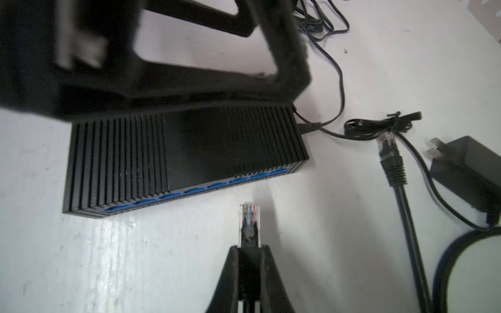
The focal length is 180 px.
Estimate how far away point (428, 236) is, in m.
0.136
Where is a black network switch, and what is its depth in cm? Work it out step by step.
Location: (141, 160)
Opposite edges: (67, 172), (302, 141)
Apparent size = sqrt((302 - 67)^2 + (172 - 141)^2) = 237 px
Real size ≈ 13.8 cm
Distance = focal length * real size / apparent size = 180 * 13.8 / 237 = 10.5 cm
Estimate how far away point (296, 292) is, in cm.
11.2
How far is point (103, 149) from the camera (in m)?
0.102
